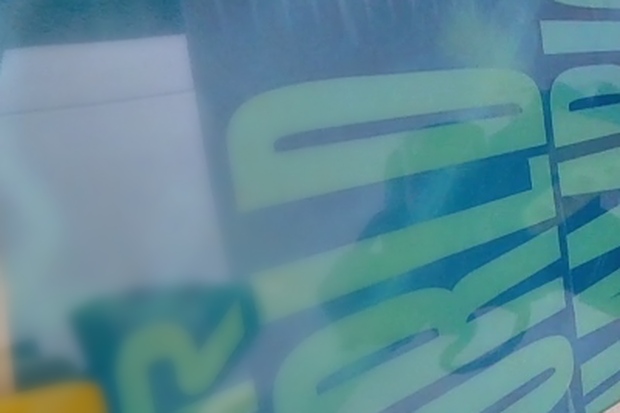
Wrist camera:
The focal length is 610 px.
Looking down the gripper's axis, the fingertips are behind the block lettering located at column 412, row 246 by 56 millimeters.
